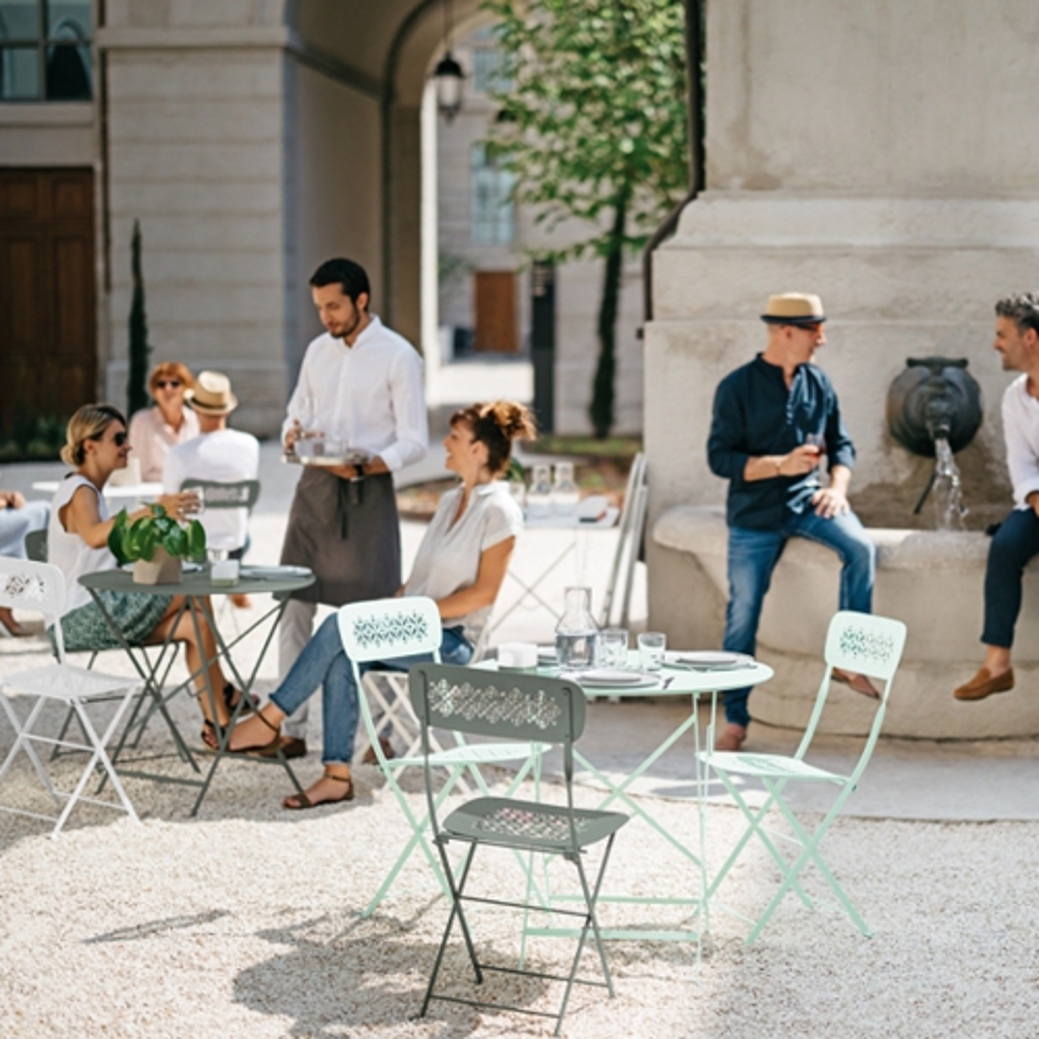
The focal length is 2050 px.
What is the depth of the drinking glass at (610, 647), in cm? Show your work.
Opposite edges: (612, 626), (612, 667)
Actual size: about 11.0 cm
Size in pixels = 667 - 626 = 41 px
Depth = focal length * actual size / size in pixels = 2050 * 11.0 / 41 = 550.0 cm
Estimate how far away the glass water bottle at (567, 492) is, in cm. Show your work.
Opposite edges: (565, 461), (565, 517)
Actual size: about 25.4 cm
Size in pixels = 517 - 461 = 56 px
Depth = focal length * actual size / size in pixels = 2050 * 25.4 / 56 = 929.8 cm
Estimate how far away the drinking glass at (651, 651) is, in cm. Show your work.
Opposite edges: (651, 631), (651, 670)
Actual size: about 10.6 cm
Size in pixels = 670 - 631 = 39 px
Depth = focal length * actual size / size in pixels = 2050 * 10.6 / 39 = 557.2 cm
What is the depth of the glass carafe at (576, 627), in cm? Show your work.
Opposite edges: (576, 585), (576, 669)
Actual size: about 22.5 cm
Size in pixels = 669 - 585 = 84 px
Depth = focal length * actual size / size in pixels = 2050 * 22.5 / 84 = 549.1 cm
